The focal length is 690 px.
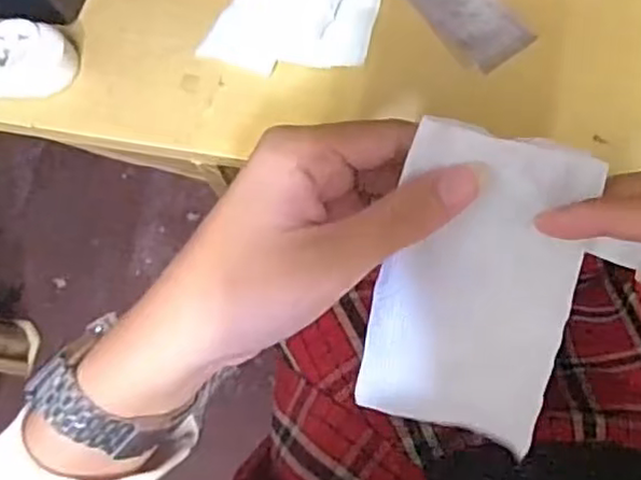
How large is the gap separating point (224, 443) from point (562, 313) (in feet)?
2.734

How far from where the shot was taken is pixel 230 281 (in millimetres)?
226

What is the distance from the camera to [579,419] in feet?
1.496

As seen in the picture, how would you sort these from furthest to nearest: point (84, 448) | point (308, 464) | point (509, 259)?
1. point (308, 464)
2. point (84, 448)
3. point (509, 259)

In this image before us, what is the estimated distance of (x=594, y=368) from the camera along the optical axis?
1.693 ft

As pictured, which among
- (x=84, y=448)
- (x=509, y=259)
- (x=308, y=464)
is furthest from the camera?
(x=308, y=464)

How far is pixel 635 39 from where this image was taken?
1.505ft

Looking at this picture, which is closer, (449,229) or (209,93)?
(449,229)

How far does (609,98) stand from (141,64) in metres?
0.347

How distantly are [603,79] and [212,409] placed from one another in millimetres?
724

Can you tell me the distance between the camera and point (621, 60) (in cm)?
45.5

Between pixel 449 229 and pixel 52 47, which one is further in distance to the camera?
pixel 52 47

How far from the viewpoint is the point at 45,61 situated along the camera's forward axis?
52.4 centimetres

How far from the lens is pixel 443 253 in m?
0.241

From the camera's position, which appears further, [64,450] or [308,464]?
[308,464]

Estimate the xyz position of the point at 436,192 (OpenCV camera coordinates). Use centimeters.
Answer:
(4.0, -1.6, 22.7)

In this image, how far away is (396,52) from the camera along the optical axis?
19.46 inches

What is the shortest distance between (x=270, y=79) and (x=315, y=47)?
0.129 feet

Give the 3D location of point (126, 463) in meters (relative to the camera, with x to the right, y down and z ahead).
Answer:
(-0.067, 0.079, 0.271)

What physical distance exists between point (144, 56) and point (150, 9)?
0.044m

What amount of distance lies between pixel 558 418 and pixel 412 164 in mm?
299

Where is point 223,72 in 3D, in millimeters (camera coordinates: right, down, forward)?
(-70, -126, 518)

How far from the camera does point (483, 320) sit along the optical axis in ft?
0.792
